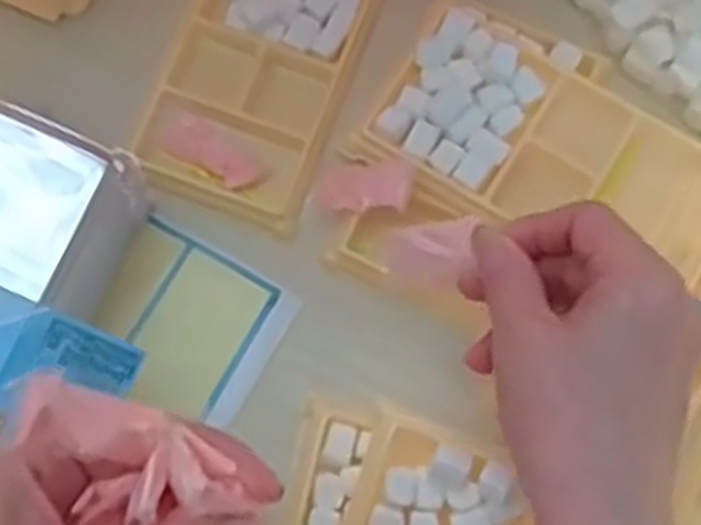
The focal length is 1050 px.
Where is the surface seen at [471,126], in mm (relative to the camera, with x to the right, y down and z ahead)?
(49, -55, 422)

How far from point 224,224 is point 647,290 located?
17.6 cm

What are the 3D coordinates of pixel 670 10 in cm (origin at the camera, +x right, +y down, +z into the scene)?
(13.2, -10.4, 43.3)

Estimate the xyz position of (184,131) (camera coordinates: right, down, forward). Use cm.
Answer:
(-6.8, -5.4, 43.0)

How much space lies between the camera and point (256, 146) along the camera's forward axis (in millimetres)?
432

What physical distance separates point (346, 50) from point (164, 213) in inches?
4.05

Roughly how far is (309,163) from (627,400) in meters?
0.173

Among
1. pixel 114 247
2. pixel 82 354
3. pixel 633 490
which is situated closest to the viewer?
pixel 633 490

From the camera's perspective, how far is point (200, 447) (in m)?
0.290

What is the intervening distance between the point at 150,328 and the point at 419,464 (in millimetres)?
119

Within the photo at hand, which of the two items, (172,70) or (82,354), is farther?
(172,70)

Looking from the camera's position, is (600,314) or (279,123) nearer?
(600,314)

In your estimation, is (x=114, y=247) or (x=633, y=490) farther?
(x=114, y=247)

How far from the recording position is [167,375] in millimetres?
412

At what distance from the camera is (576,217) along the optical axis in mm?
360

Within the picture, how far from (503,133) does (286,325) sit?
11.6 centimetres

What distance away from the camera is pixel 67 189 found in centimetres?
36.3

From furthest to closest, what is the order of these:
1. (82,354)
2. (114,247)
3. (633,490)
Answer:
1. (114,247)
2. (82,354)
3. (633,490)

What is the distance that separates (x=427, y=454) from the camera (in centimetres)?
38.0

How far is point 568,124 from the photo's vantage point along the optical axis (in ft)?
1.387

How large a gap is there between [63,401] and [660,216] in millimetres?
255

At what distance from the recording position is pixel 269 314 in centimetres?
42.1

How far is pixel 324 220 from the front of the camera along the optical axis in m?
0.427
